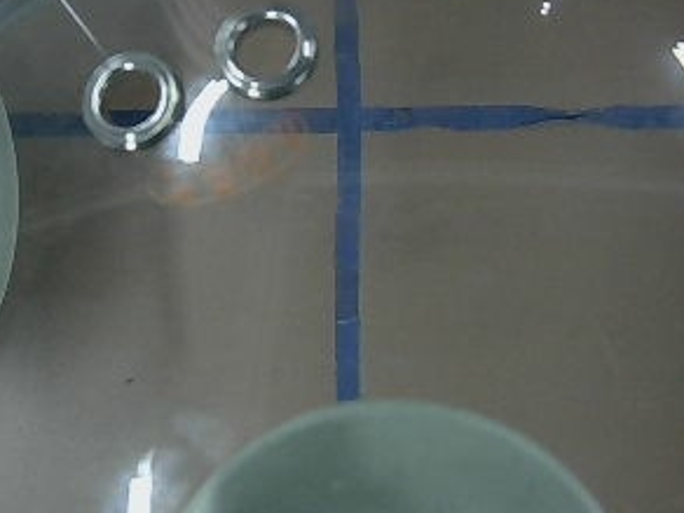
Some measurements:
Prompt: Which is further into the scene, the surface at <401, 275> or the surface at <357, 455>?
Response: the surface at <401, 275>

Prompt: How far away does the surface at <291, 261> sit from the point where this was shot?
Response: roughly 44.9 centimetres

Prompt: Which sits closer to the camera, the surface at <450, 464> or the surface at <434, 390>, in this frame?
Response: the surface at <450, 464>

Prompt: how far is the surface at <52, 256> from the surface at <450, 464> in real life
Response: roughly 31.0 centimetres

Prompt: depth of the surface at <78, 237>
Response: roughly 43.7 centimetres

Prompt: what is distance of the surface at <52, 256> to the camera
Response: roughly 43.7 centimetres

